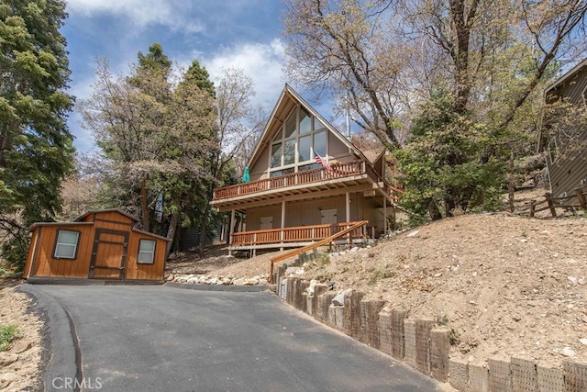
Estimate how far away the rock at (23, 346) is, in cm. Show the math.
Edges: (13, 351), (31, 342)
Physical size ~ 29.3 cm
Size in the image = sqrt((31 - 13)**2 + (351 - 342)**2) = 20 px
Focal length ~ 320 px
Depth = focal length * physical size / size in the image = 320 * 29.3 / 20 = 468.8 cm
